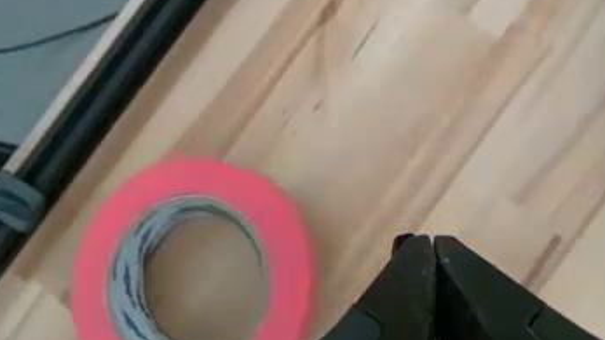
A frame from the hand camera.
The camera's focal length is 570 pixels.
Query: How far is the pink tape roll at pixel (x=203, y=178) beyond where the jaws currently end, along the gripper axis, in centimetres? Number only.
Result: 15.5
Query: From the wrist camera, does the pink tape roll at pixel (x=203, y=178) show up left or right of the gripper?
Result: left
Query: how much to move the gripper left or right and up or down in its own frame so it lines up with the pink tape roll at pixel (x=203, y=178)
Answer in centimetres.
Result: 9.8 to the left, 4.2 down
